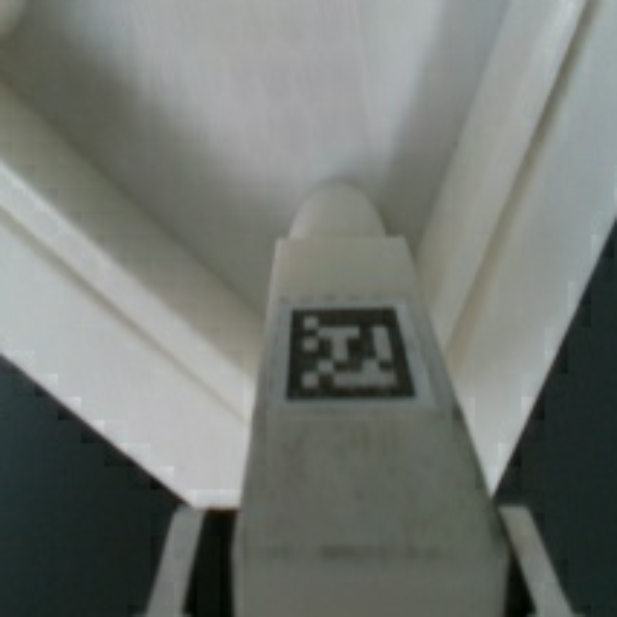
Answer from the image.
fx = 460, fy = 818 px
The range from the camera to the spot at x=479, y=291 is 112mm.
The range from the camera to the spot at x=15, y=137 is 125mm.
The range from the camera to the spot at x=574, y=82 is 101mm.
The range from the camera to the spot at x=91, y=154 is 138mm.
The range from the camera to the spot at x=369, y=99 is 130mm.
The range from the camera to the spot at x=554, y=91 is 102mm.
